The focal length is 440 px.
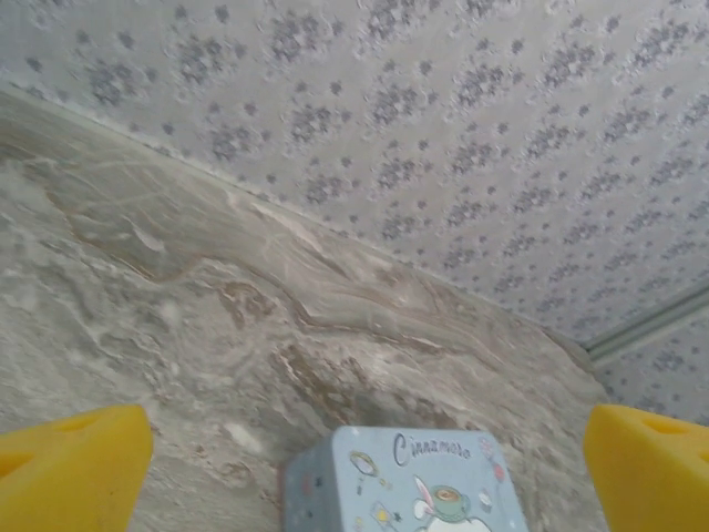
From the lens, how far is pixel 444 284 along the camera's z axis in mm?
630

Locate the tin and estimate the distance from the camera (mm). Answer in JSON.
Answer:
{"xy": [411, 487], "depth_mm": 287}

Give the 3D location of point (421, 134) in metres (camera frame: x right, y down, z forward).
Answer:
(0.066, -0.142, 0.469)

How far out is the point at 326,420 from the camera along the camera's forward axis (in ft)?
1.212

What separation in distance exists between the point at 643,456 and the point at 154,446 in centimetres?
28.4

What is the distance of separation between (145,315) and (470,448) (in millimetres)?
272

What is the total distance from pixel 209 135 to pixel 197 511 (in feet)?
1.120

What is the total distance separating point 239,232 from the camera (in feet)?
1.429

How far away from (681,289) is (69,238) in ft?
2.920

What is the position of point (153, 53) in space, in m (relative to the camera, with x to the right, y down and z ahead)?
(-0.183, -0.188, 0.381)

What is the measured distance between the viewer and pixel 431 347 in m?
0.521

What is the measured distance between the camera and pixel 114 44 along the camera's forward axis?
372 mm

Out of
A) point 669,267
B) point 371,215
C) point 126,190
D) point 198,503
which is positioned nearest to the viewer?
point 198,503

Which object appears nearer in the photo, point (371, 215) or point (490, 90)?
point (490, 90)

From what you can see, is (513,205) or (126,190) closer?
(126,190)

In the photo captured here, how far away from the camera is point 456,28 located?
389 mm

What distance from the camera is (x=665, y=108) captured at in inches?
18.50

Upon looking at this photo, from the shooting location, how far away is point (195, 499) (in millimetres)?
274
